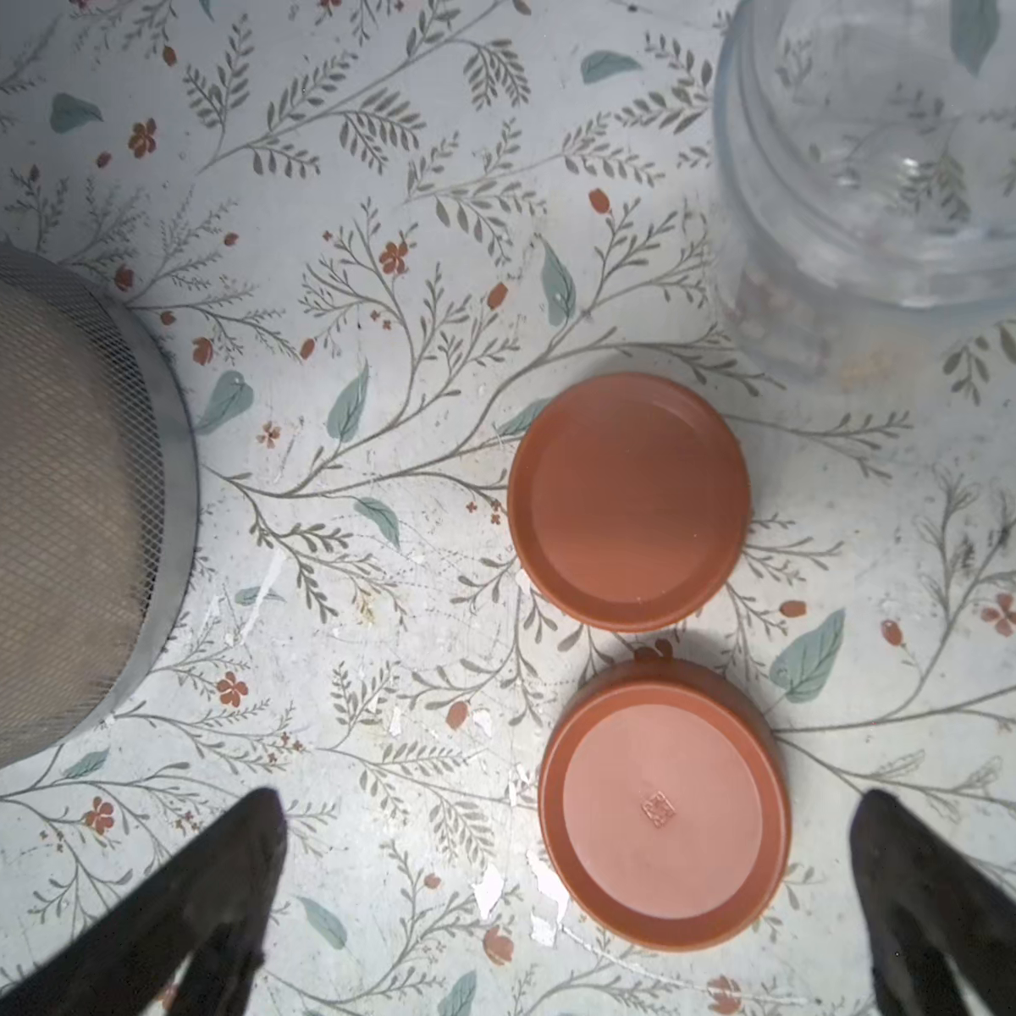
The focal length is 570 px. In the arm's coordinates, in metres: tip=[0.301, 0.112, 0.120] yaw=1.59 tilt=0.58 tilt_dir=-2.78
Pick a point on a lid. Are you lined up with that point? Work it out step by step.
Lid: at (629, 484)
Going straight down, the gripper lands at: (639, 688)
Offset right in the picture ≈ -0.003 m
Offset up in the picture ≈ 0.063 m
Picture right, in the arm's axes = (cos(yaw), sin(yaw)) = (cos(1.59), sin(1.59)) = (-0.019, 1.000)
Picture up, in the arm's axes = (-sin(yaw), cos(yaw)) = (-1.000, -0.019)
Move = offset right × picture right + offset up × picture up = -0.003 × (-0.019, 1.000) + 0.063 × (-1.000, -0.019) = (-0.063, -0.004) m
New position = tip + move = (0.301, 0.112) + (-0.063, -0.004) = (0.238, 0.108) m
Length of the move = √((-0.063)² + (-0.004)²) = 0.063 m
Lined up (within 0.02 m)? 0.063 ≥ 0.02, so no
